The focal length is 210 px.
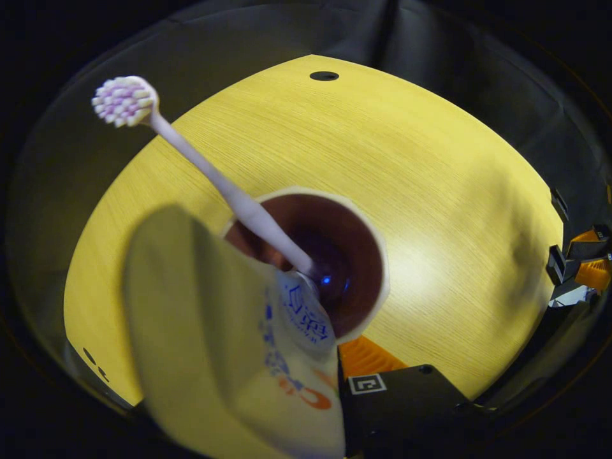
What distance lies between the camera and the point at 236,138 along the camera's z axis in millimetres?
236

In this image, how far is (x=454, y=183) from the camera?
0.207m

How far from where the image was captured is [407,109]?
0.248m

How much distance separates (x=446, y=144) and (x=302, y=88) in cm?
25.0

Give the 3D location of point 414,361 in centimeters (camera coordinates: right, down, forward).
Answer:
(11.4, 15.8, 15.0)

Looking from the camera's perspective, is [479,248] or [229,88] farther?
[229,88]

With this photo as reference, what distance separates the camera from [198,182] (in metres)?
0.219

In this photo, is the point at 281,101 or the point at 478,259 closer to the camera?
the point at 478,259

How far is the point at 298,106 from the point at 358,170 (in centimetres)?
15.2

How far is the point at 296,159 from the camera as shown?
22.2cm

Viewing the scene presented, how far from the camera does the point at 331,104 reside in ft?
0.821

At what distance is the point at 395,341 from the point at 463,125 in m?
0.409

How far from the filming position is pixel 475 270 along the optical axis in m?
0.176

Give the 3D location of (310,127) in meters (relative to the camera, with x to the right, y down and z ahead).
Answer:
(0.005, -0.151, 0.236)

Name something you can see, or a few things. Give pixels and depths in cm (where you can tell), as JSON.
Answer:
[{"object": "yellow table", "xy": [445, 159], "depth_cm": 21.8}, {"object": "toothpaste tube", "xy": [247, 356]}, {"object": "pale toothbrush", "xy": [245, 208]}, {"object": "paper cup", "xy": [350, 224]}]

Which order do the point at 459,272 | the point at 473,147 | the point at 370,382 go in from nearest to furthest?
the point at 370,382, the point at 459,272, the point at 473,147

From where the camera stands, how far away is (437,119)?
0.796 feet

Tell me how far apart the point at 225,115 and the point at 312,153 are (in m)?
0.167
